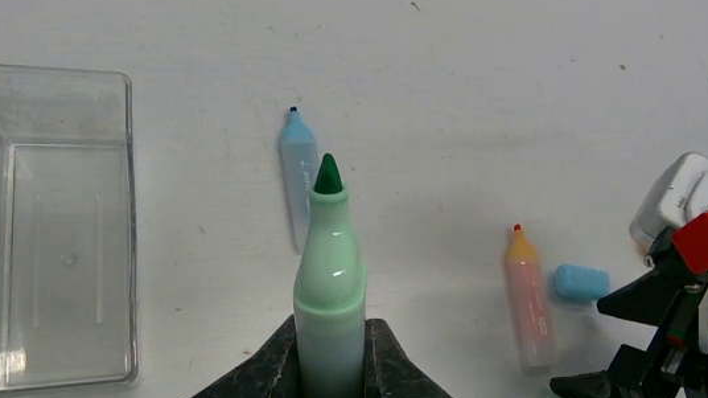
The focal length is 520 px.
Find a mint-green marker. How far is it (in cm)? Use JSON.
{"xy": [330, 286], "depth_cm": 9.9}
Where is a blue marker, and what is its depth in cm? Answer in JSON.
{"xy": [297, 146], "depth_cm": 34.7}
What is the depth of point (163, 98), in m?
0.339
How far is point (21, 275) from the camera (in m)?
0.287
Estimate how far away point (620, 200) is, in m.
0.429
